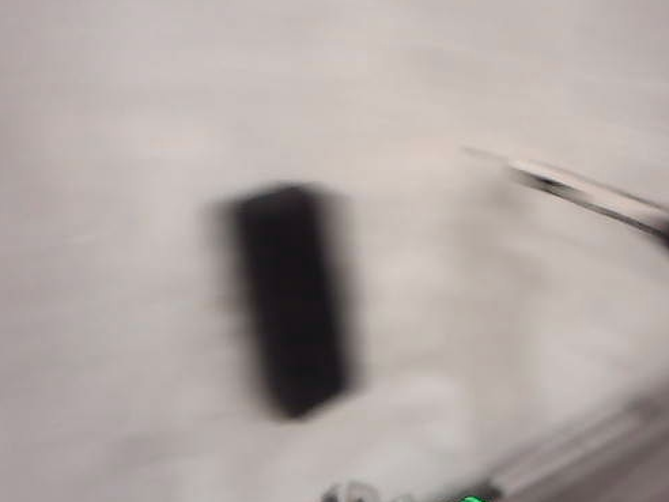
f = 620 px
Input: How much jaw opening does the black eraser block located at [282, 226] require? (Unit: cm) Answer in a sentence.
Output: The true width of the black eraser block located at [282, 226] is 4.8cm.
